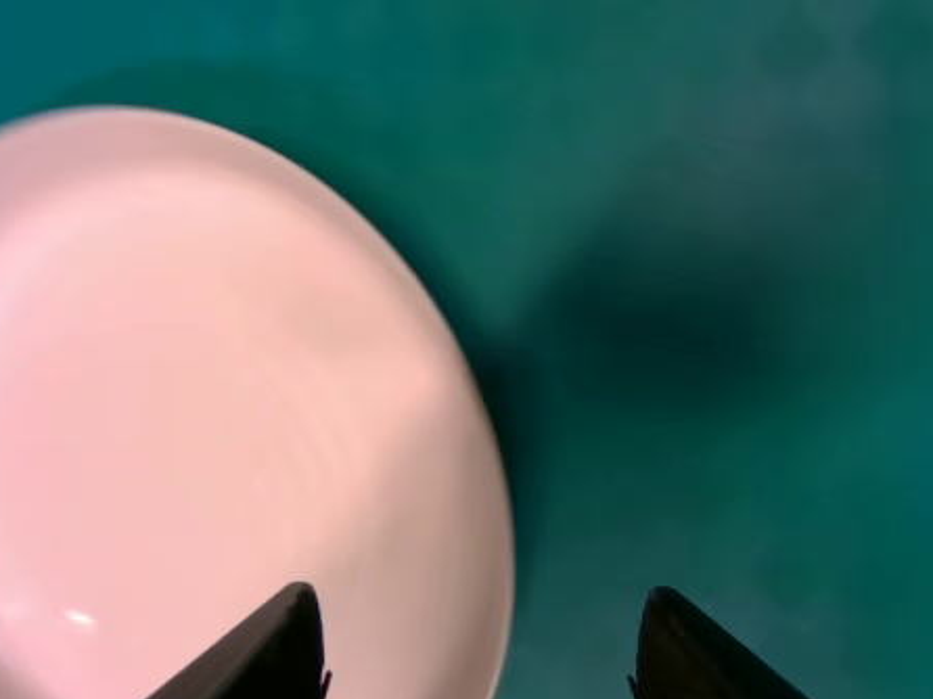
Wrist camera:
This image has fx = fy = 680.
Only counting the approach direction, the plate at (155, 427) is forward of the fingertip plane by 0.08 m.
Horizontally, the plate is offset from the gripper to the left.
